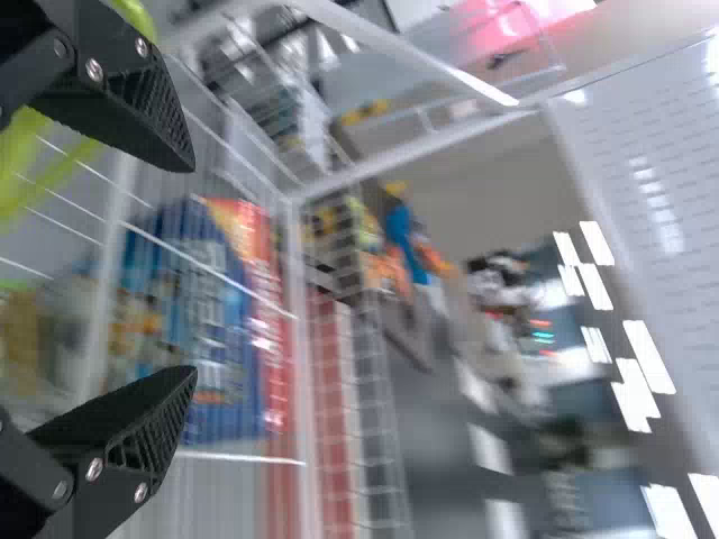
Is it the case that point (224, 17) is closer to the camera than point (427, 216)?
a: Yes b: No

a

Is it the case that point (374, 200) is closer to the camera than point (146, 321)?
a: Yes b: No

b

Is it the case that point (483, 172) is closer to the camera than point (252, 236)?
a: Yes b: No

b

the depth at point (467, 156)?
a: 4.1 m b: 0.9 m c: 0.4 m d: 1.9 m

d

